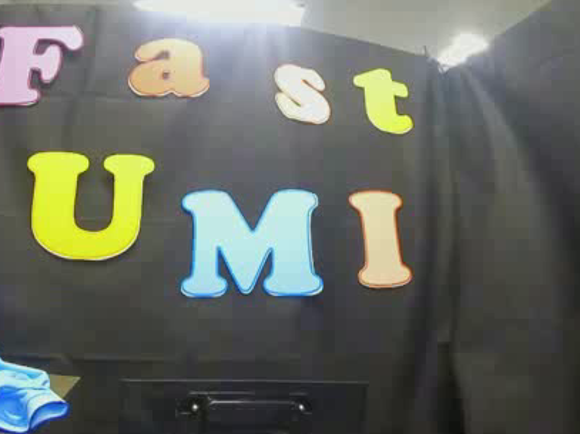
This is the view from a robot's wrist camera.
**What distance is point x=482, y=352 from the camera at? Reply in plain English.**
Seen from the camera, point x=482, y=352 lies at a depth of 1.102 metres.

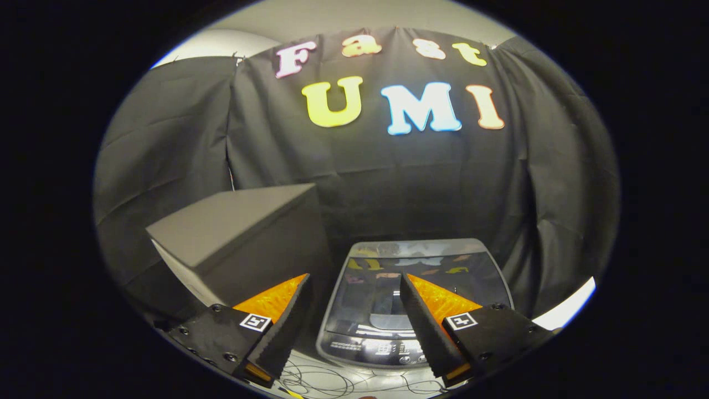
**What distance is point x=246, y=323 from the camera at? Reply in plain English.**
Seen from the camera, point x=246, y=323 lies at a depth of 0.058 metres.

